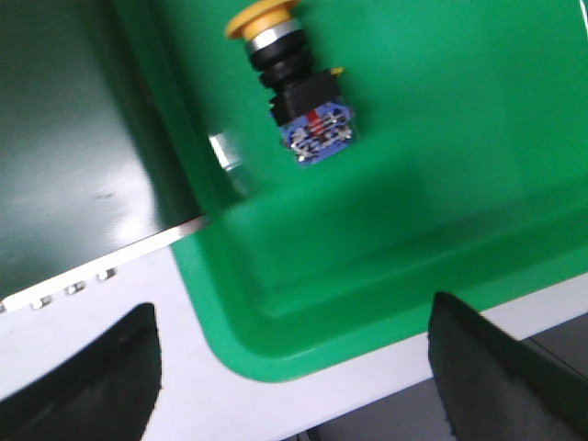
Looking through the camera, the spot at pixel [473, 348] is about 9 cm away.
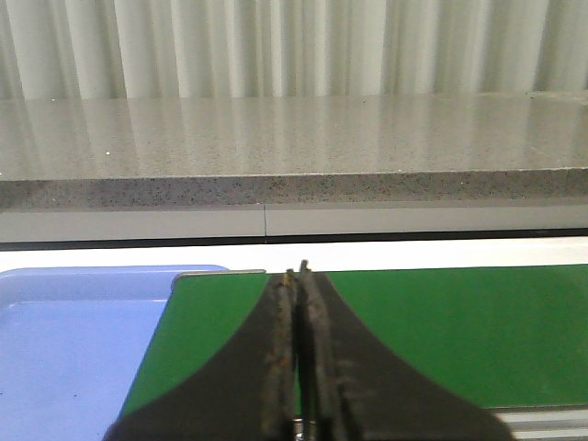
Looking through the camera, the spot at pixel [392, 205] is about 57 cm away.
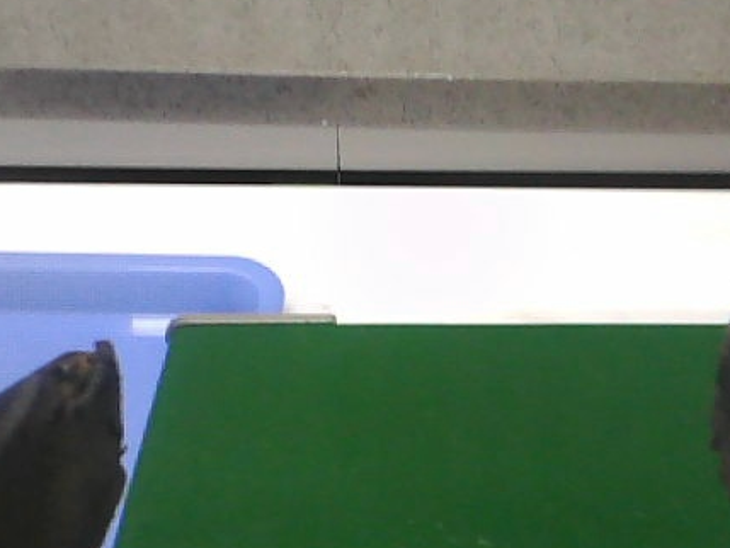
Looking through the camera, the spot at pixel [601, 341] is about 39 cm away.
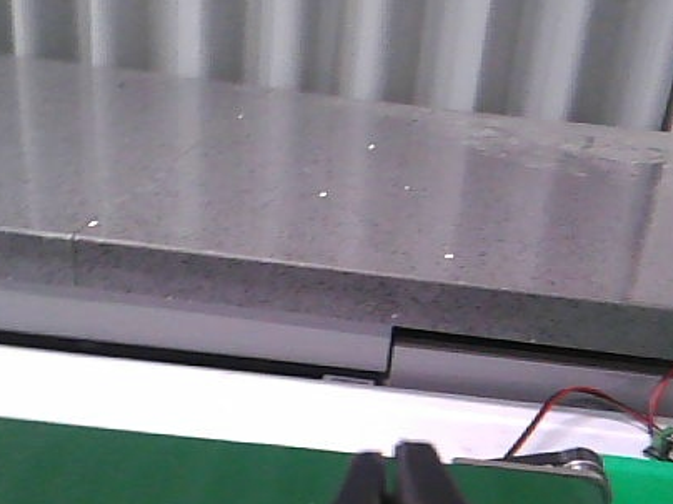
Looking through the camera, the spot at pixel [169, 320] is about 60 cm away.
